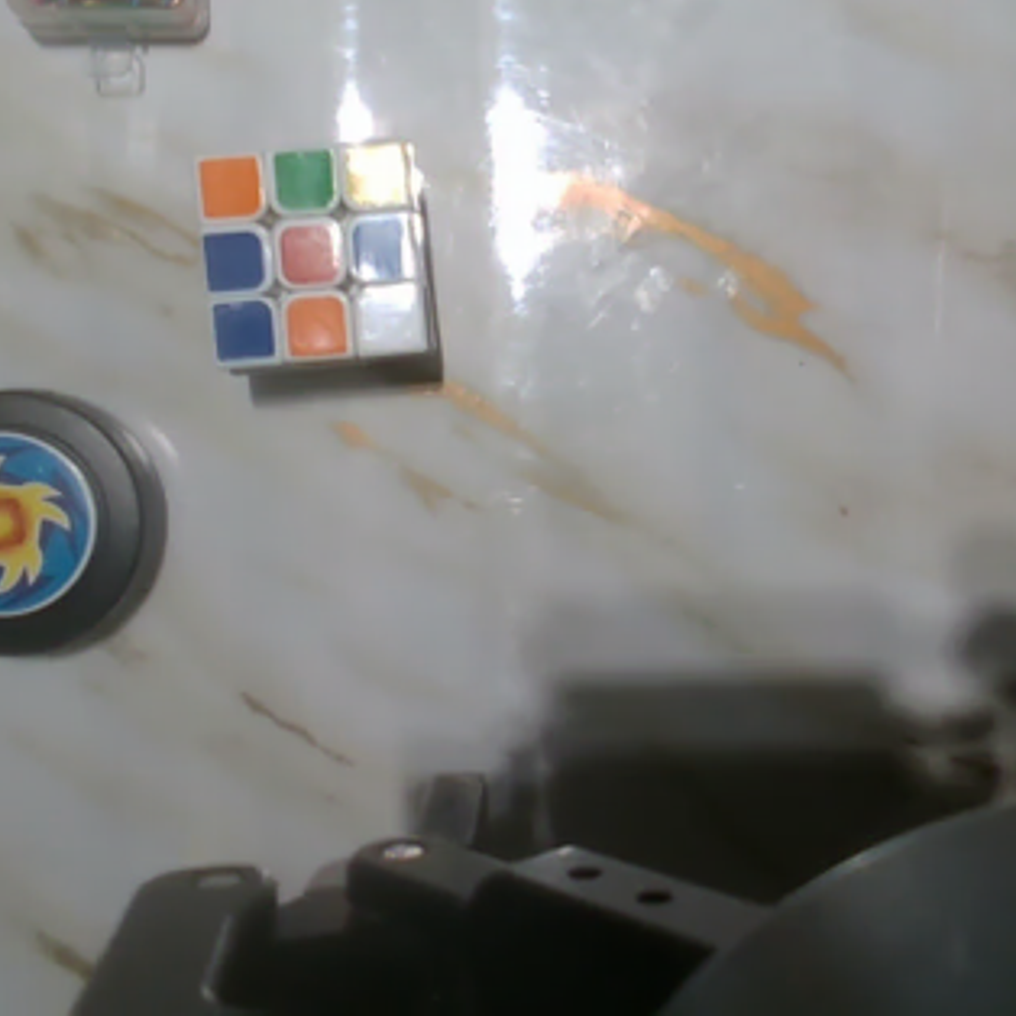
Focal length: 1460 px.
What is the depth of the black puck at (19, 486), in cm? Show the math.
Actual size ≈ 7.2 cm
Opposite edges: (19, 393), (19, 655)
Size in the image = 655 - 393 = 262 px
Distance from the camera = focal length * actual size / size in the image = 1460 * 7.2 / 262 = 40.1 cm
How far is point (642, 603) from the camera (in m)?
0.429
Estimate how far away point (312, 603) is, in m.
0.429
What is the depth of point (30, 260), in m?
0.426
